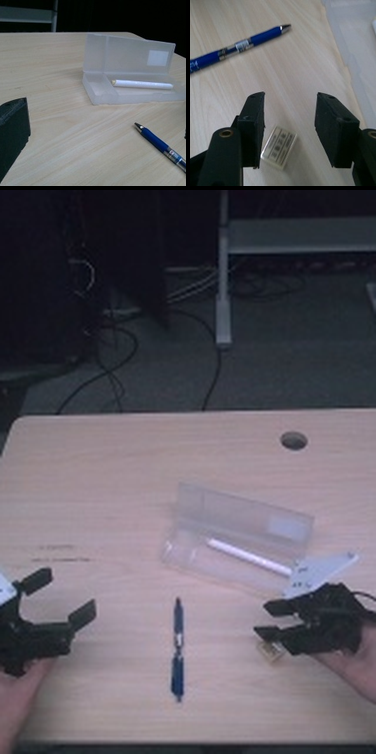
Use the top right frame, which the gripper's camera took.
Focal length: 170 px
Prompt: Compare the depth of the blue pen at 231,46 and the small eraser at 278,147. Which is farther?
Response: The blue pen

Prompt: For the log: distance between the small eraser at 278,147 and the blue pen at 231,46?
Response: Approx. 5 inches

